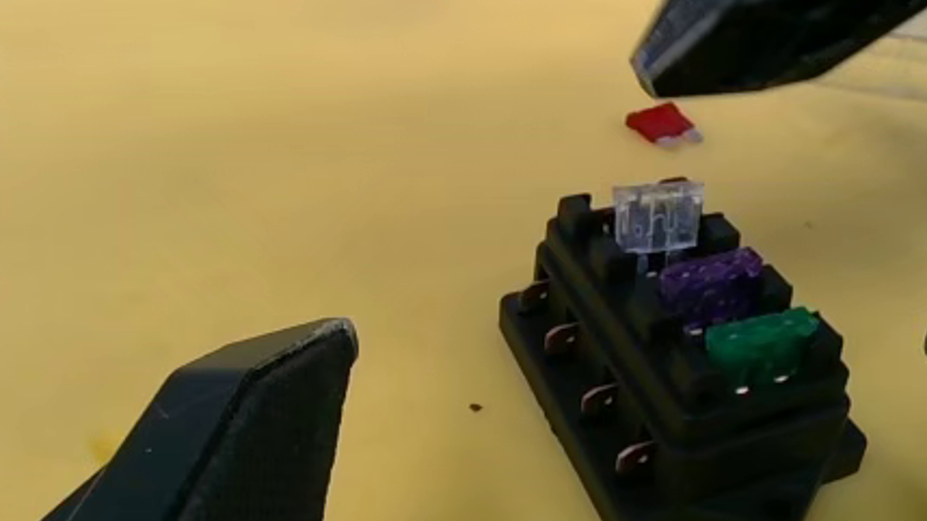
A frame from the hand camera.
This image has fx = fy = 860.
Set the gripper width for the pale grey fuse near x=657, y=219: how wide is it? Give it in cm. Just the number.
1.7
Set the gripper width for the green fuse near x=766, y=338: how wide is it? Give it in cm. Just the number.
1.1
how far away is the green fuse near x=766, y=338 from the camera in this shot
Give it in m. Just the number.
0.142
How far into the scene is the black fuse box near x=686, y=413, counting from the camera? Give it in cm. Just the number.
14.0
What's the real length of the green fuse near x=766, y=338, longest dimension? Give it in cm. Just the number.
1.8
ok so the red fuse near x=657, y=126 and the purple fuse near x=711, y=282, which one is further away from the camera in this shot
red fuse
